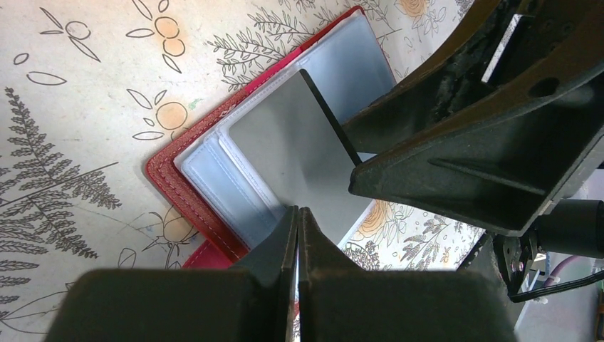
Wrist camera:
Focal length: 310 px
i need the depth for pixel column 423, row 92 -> 165 mm
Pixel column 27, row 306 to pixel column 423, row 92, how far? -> 189 mm
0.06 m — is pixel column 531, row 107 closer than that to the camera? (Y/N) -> N
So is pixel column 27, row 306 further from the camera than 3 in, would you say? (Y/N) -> Y
